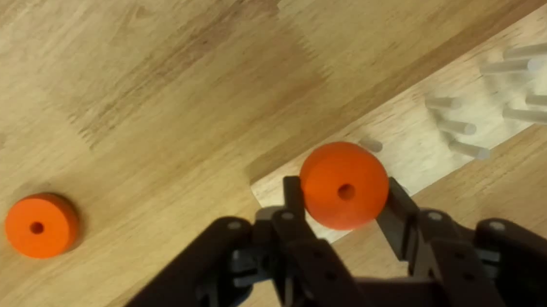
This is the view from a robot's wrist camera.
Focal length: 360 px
**Estimate how far the wooden rack seen at <411, 155> lies from the orange disc seen at <341, 174> in the physical scene.
(A) 6.7 cm
(B) 4.5 cm**
(A)

**Can you measure point <220, 41> to point <185, 159>?
(A) 1.6 cm
(B) 3.3 cm
(C) 6.8 cm**
(C)

**Can you tell how far the orange disc seen at <341, 174> is from the camera?
(A) 14.7 cm
(B) 25.0 cm
(C) 8.7 cm**
(A)

